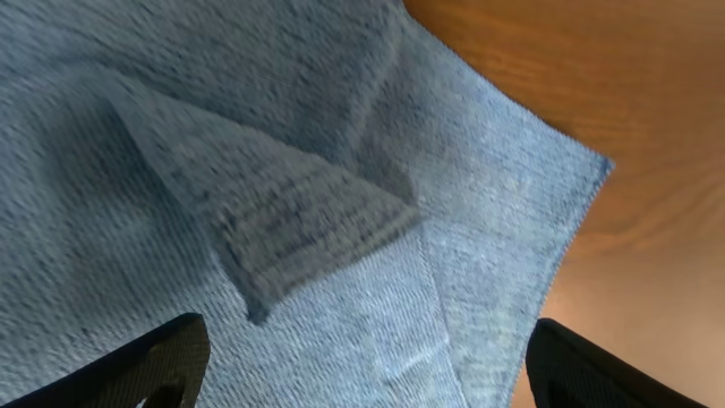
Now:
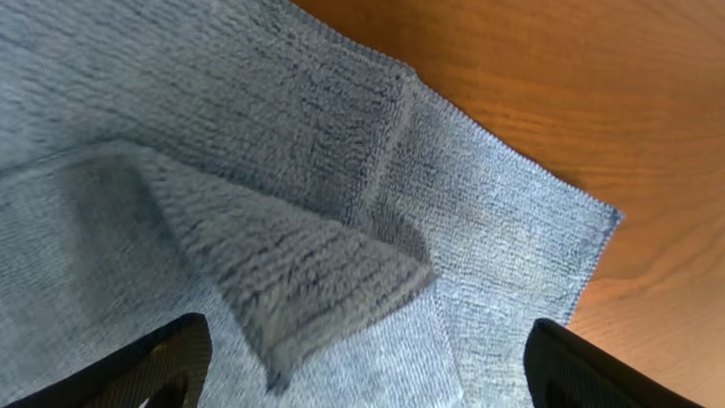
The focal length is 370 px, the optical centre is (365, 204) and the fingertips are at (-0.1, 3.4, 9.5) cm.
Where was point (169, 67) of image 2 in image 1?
out of view
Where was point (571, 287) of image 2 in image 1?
[559, 238]
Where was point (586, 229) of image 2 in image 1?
[576, 179]
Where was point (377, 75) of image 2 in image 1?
[362, 5]
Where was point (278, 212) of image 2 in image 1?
[257, 142]
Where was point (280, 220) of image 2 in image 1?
[259, 150]
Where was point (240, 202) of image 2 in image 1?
[216, 129]
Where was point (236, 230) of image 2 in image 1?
[212, 156]
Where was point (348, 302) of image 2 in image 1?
[332, 236]
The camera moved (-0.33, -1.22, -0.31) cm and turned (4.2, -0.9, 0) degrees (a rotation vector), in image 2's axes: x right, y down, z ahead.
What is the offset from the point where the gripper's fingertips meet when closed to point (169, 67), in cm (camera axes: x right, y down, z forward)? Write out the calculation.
Same point in image 1: out of view, so can't triangulate
Depth by eye ≈ 10.9 cm
Right of the camera = (x - centre x) * depth / focal length = (169 - 365) * 10.9 / 370 = -5.8 cm
Down from the camera = (y - centre y) * depth / focal length = (67 - 204) * 10.9 / 370 = -4.0 cm
From the fingertips = (right, down, depth) - fingertips = (-5.8, -4.0, 10.9) - (-0.1, 3.4, 9.5) = (-5.7, -7.4, 1.4) cm
Would closing now pinch that exact spot? no
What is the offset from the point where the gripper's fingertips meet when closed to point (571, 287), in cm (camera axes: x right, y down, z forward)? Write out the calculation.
Same point in image 1: (559, 238)
Lens distortion: small
With the camera's turn undone = (559, 238) rotated by (-4.2, 0.9, 0) degrees = (568, 266)
Shift in y = 266 - 287 = -21 px
Pixels from centre = 266 - 204 = 62 px
Depth = (focal length * move down - pixels from centre * move ahead) / shift = (370 * (-1.22) - 62 * (-0.31)) / (-21) = (-451.4 - (-19.22)) / (-21) = -432.18 / (-21) = 20.6 cm
Right of the camera ≈ 11.6 cm
Down from the camera ≈ 4.7 cm
From the fingertips = (right, down, depth) - fingertips = (11.6, 4.7, 20.6) - (-0.1, 3.4, 9.5) = (11.7, 1.3, 11.1) cm
Would closing now pinch that exact spot? no
